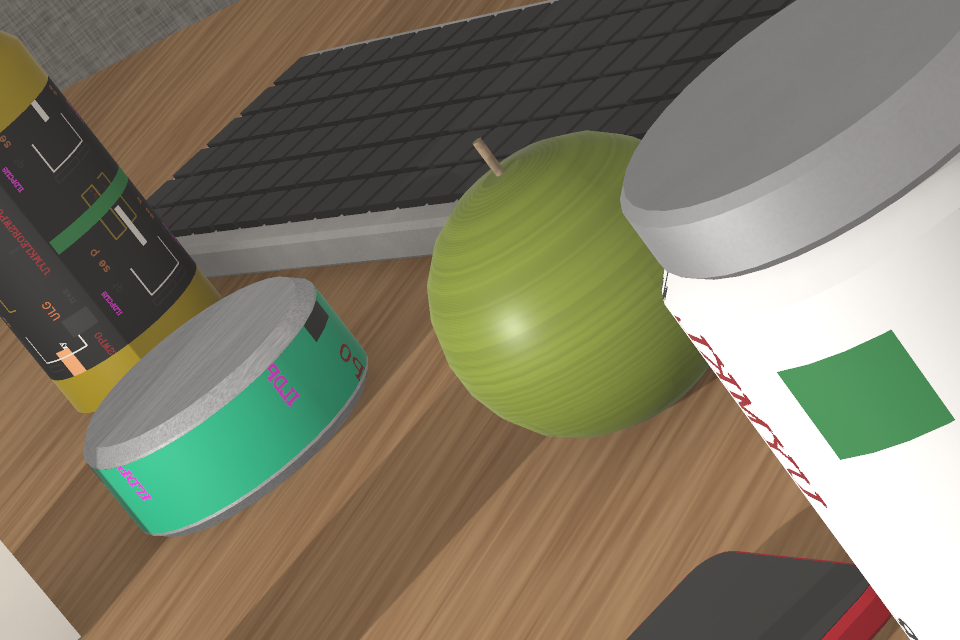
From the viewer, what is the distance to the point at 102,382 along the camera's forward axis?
1.12 m

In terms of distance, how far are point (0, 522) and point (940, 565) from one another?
1.911ft

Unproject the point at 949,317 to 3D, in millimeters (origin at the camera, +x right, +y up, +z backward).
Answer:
(76, 0, -533)

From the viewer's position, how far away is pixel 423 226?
1.02m

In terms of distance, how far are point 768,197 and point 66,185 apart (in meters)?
0.60

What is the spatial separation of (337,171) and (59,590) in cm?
19.7

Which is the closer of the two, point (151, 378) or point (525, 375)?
point (525, 375)

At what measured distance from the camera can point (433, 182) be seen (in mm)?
1039

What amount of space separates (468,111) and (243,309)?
0.436ft

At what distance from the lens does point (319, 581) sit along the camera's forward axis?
2.850 feet

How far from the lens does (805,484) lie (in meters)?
0.57

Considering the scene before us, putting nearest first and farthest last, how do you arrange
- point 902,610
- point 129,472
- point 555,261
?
point 902,610 → point 555,261 → point 129,472

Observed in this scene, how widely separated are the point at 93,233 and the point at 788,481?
0.42 metres

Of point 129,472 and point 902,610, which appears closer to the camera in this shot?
point 902,610

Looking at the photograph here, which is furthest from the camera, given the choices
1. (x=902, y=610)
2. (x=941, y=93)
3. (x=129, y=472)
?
(x=129, y=472)

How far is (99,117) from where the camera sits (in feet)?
4.98

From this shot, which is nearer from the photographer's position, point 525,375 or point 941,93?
point 941,93

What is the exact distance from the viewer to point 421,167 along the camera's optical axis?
1.06m

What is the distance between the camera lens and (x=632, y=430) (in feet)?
2.69

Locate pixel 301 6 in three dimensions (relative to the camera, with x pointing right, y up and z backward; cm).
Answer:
(-7.8, 13.7, -144.6)

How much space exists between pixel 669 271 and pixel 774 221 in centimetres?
3.3

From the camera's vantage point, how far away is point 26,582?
0.94 meters

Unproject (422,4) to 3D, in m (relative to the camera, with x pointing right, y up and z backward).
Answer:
(-0.023, 0.125, -1.313)
